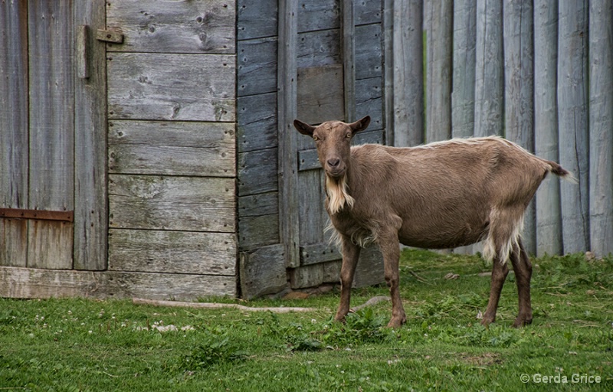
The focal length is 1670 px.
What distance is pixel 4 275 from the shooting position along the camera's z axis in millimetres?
19516

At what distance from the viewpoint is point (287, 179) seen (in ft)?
64.3

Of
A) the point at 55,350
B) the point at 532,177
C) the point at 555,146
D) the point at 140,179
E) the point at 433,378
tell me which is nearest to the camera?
the point at 433,378

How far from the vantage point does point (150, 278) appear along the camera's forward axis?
1892cm

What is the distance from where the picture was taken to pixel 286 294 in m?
20.0

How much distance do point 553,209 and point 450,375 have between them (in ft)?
39.2

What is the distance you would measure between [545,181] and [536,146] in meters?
0.51

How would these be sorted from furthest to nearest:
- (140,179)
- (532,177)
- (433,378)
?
(140,179), (532,177), (433,378)

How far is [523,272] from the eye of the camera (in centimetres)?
1605

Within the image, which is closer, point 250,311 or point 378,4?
point 250,311

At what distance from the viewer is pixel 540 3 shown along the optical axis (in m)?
22.7

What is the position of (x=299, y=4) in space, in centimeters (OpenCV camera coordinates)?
(-8, -228, 1984)

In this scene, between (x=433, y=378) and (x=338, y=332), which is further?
(x=338, y=332)

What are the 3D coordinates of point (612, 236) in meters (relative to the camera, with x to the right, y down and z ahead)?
(4.03, 0.53, 22.03)

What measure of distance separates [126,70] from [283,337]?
222 inches

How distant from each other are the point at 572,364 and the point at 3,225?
9689mm

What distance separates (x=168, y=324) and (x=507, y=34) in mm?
9222

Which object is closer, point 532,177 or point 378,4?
point 532,177

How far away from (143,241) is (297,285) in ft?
7.20

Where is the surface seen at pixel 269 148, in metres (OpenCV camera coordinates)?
(-0.43, -0.54, 19.23)

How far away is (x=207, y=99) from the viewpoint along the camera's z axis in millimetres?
18500

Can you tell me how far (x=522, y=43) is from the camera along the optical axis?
23.2m

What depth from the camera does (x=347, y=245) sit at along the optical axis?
16.3 m
